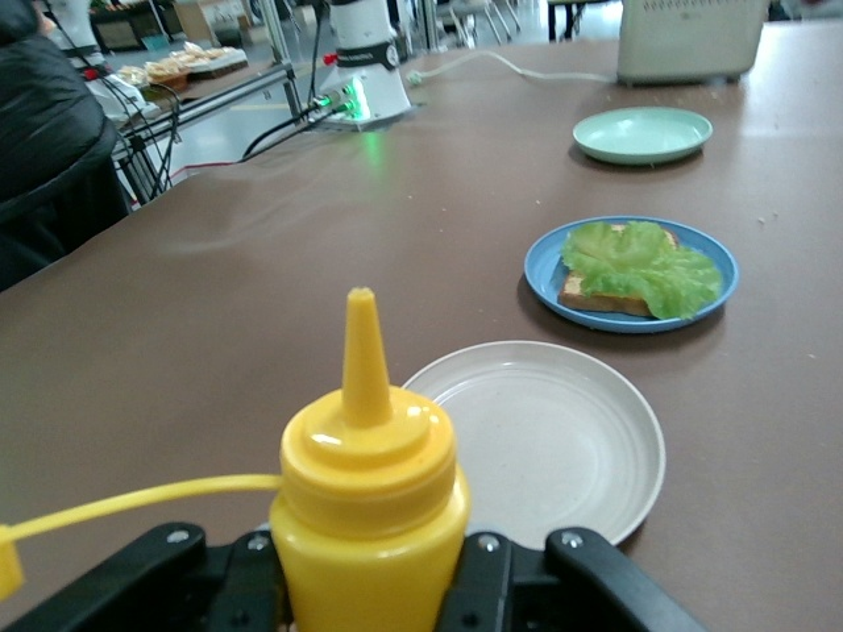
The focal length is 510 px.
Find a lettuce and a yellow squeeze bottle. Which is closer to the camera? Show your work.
Lettuce: pixel (630, 262), depth ≈ 48.5 cm
Yellow squeeze bottle: pixel (370, 506), depth ≈ 9.5 cm
Compare the depths: 9.5 < 48.5
Closer to the camera: yellow squeeze bottle
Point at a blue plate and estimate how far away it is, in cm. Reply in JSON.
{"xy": [545, 270], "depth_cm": 53.6}
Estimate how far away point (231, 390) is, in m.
0.47
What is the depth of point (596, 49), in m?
1.38
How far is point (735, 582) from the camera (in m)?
0.29
